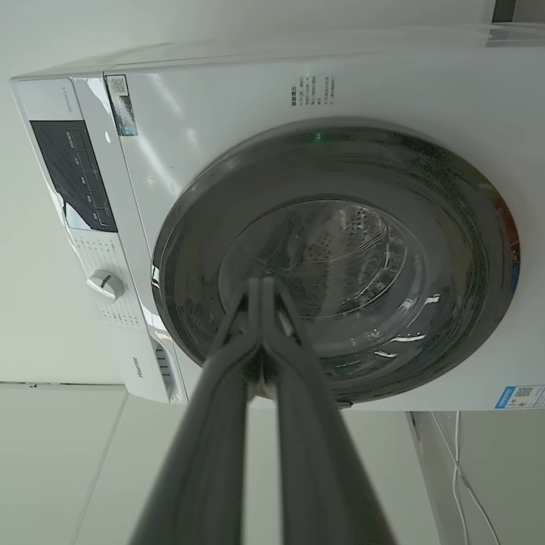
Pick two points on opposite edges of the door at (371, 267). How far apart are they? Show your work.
Actual size ≈ 45.3 cm
Edges: (169, 212), (508, 304)
Size in the image = √((508 − 169)² + (304 − 212)²) = 351 px
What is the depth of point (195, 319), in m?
0.56
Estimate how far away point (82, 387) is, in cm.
163.4
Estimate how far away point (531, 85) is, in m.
0.38
